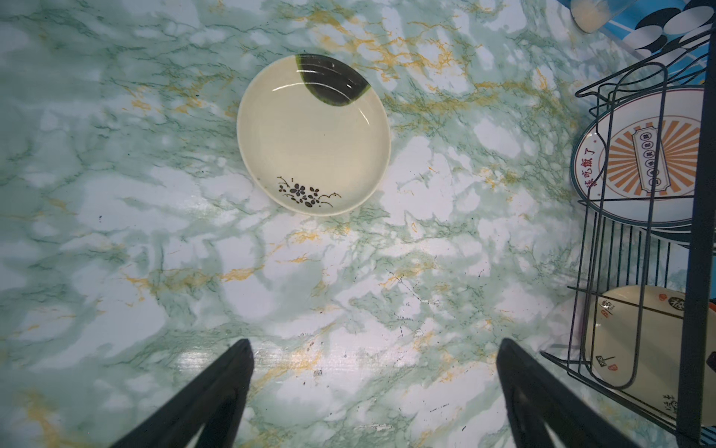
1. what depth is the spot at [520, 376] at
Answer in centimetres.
Approximately 8.1 centimetres.
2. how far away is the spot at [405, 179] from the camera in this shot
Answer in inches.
About 11.9 inches.
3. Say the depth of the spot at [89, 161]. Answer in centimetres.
Looks like 20.4 centimetres.
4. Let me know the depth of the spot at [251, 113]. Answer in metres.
Around 0.236 metres.
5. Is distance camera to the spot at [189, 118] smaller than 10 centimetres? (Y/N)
N
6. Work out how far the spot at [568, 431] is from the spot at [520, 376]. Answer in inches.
Somewhere around 0.7 inches.
